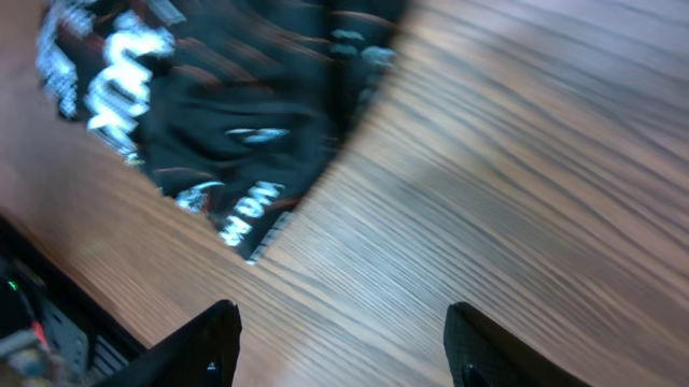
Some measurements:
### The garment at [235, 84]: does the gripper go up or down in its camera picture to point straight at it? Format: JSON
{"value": "up"}

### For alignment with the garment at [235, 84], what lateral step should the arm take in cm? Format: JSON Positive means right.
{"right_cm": -5.2}

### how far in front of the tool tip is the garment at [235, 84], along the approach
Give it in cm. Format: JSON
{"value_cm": 10.3}

